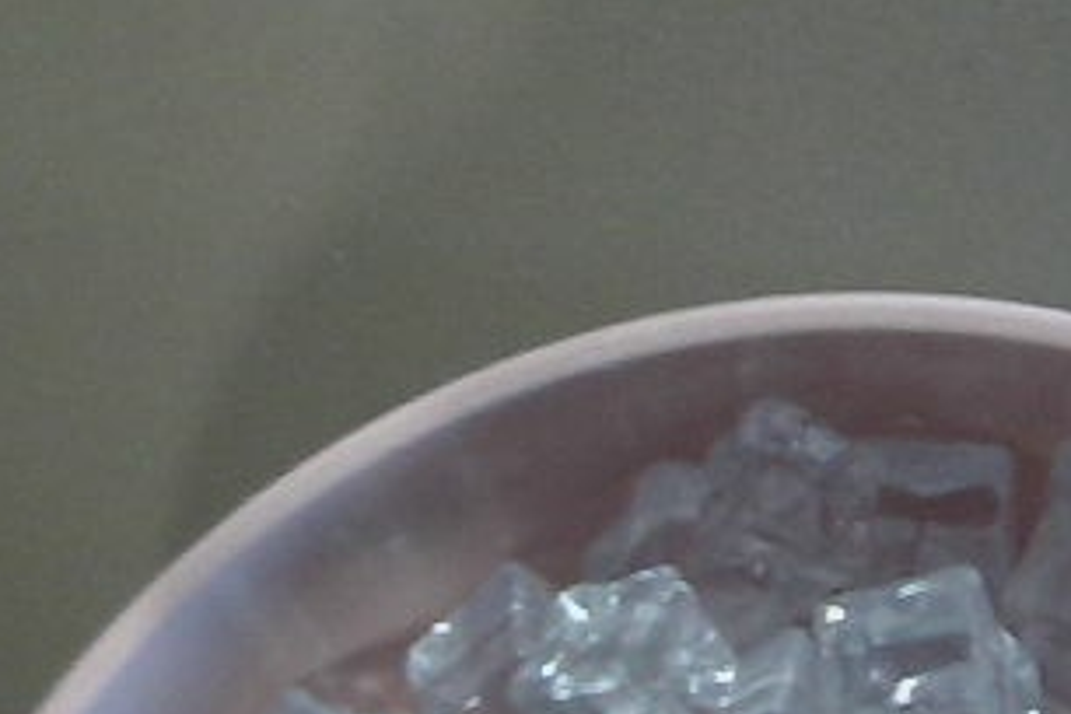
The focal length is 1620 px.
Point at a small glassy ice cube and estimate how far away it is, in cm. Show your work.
Position in the image: (929, 687)
Edges: (836, 713), (1036, 677)
Size in the image = sqrt((1036 - 836)**2 + (713 - 677)**2) = 203 px
Physical size ~ 2.5 cm
Depth = focal length * physical size / size in the image = 1620 * 2.5 / 203 = 20.0 cm
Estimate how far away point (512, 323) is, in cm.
25.6
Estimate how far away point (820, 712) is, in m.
0.197
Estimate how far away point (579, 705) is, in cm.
19.8
